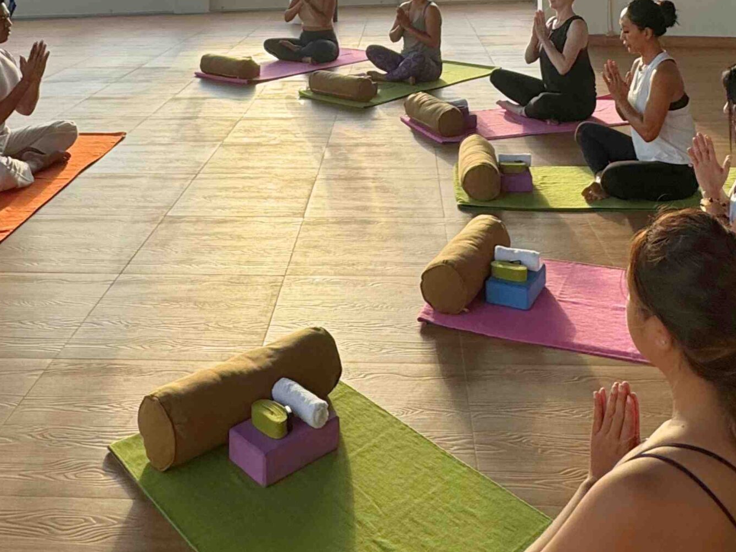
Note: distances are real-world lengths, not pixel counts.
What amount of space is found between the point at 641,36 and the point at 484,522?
2810mm

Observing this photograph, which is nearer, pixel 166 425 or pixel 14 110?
pixel 166 425

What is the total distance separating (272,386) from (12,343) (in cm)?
109

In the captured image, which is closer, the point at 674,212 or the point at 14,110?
the point at 674,212

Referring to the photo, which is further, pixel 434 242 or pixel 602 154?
pixel 602 154

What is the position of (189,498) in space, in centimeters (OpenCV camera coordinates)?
(-40, 49, 250)

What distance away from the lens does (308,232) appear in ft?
14.8

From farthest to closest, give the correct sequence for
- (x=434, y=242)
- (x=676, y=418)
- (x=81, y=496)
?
(x=434, y=242) > (x=81, y=496) > (x=676, y=418)

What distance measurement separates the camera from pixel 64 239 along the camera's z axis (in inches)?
175

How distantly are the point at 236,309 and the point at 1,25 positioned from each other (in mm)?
2130

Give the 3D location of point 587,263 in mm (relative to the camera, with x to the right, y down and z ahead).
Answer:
(793, -46, 4070)

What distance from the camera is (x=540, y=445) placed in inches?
108

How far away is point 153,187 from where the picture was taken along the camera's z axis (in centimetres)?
522

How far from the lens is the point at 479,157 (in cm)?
493

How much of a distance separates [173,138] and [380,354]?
3.33 meters

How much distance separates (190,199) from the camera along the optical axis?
5.01m

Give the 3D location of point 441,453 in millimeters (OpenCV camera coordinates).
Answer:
(174, 422, 2686)

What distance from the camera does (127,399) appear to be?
3020mm

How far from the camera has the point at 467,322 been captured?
11.5 feet

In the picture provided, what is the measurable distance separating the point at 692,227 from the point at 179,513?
58.5 inches

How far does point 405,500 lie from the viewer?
248cm

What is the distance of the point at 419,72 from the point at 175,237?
148 inches

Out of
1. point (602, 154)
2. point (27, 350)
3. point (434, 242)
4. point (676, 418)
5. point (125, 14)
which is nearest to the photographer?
point (676, 418)
